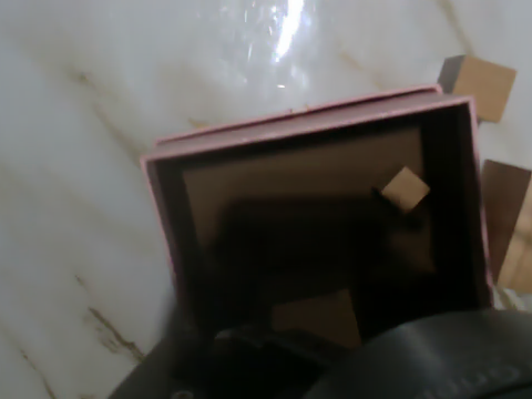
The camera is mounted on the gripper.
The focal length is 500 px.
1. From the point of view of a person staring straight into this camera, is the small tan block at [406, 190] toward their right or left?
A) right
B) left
B) left
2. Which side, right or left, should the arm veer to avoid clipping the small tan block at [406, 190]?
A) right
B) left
B) left
